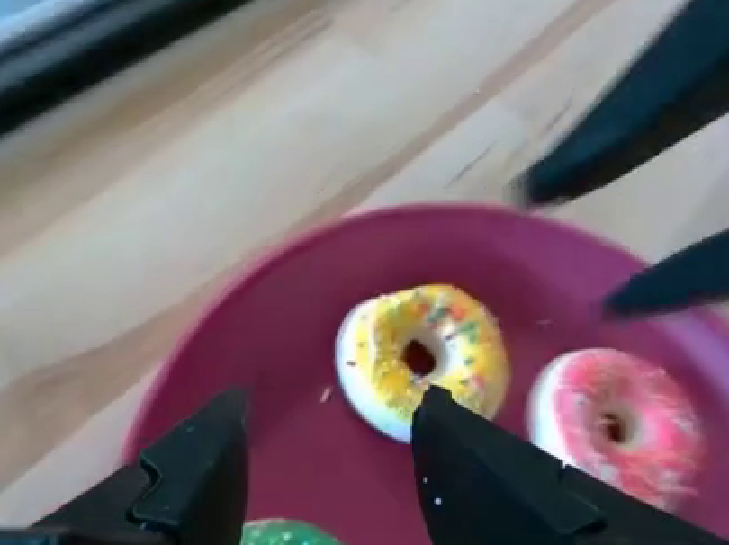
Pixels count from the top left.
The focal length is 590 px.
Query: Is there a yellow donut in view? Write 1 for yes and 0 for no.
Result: 1
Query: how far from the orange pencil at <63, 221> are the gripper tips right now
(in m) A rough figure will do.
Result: No orange pencil in this image.
